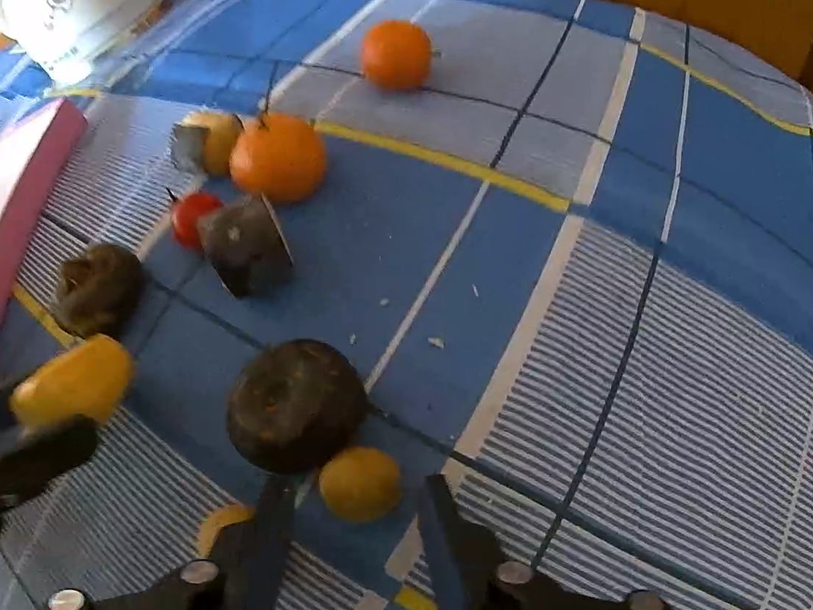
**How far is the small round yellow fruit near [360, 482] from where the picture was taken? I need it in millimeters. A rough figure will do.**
123

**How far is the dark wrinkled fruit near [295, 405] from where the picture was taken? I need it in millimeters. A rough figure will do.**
129

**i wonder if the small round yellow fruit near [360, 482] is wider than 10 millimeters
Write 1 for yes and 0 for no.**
1

